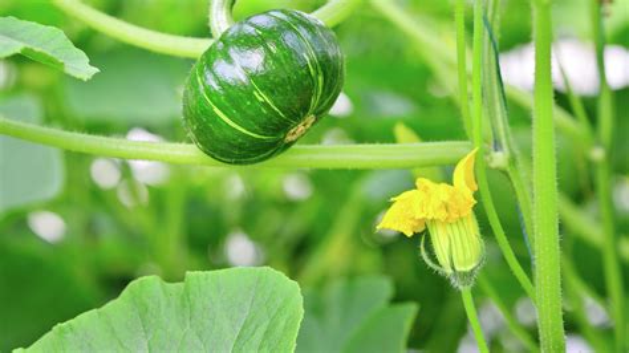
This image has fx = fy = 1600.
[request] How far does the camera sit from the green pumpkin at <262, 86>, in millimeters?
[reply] That's 1047 millimeters.
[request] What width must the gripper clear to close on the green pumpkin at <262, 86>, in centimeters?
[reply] Just about 11.5 centimeters.
